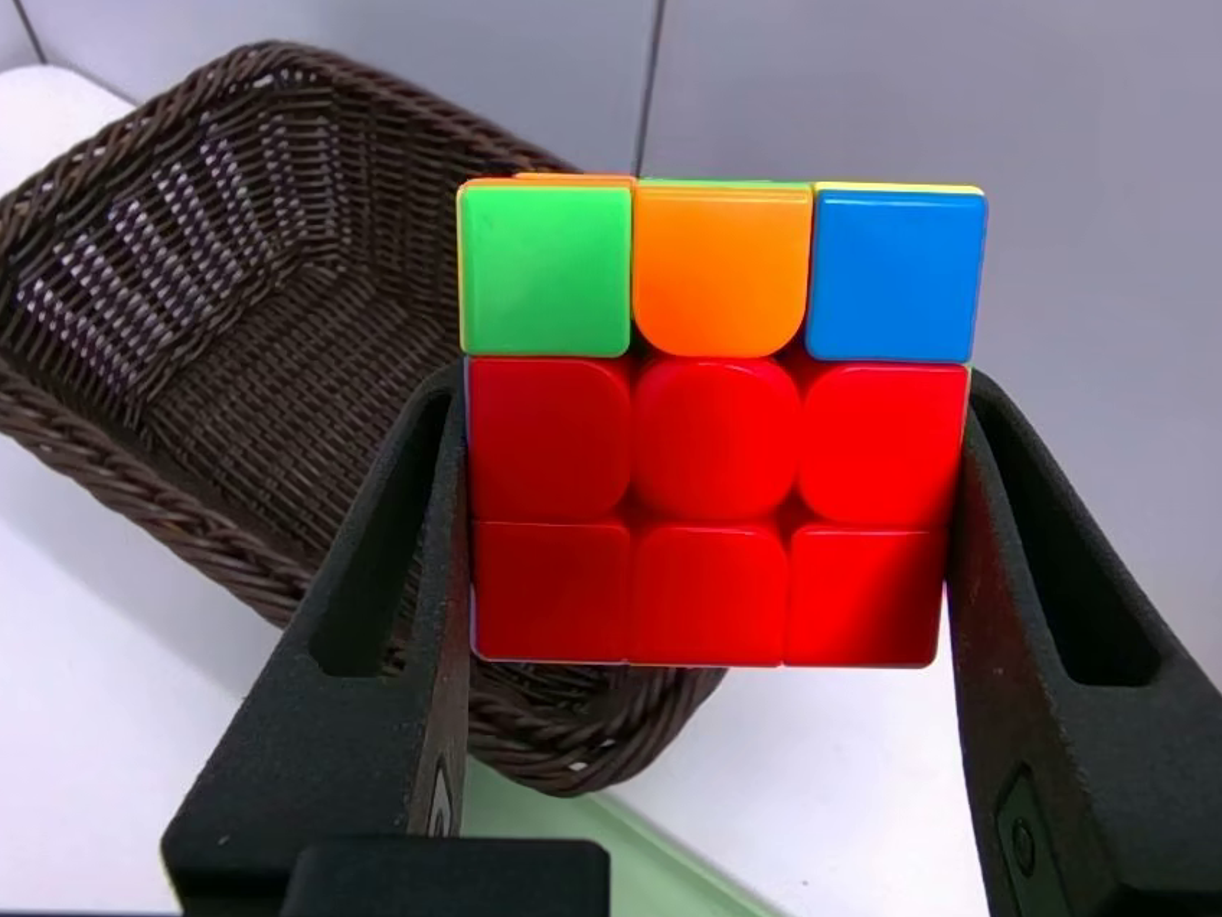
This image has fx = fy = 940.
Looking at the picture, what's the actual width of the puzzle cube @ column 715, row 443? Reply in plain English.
Close to 6.0 centimetres.
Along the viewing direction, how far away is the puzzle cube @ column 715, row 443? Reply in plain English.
Roughly 11.5 centimetres from the viewpoint.
